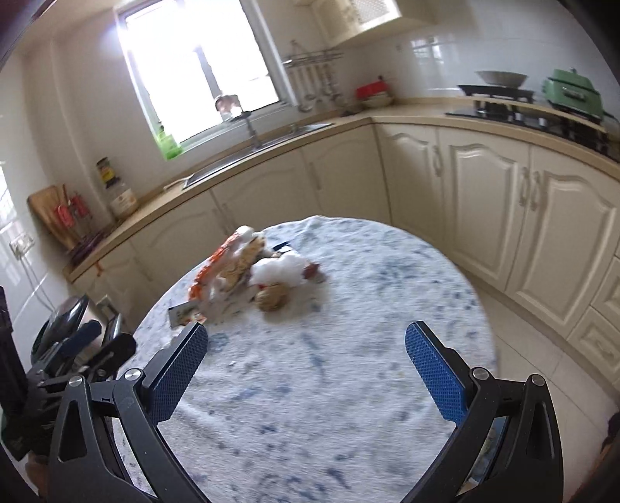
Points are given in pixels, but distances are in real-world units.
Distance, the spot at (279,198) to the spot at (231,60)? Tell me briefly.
Estimated: 115.0 cm.
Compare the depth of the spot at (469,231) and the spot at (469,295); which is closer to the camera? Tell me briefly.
The spot at (469,295), it seems.
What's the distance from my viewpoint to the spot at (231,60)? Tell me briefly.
117.9 cm, roughly.
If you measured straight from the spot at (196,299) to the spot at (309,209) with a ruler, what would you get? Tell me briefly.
Looks like 85.5 cm.
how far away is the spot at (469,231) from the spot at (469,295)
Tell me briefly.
Close to 84.1 cm.
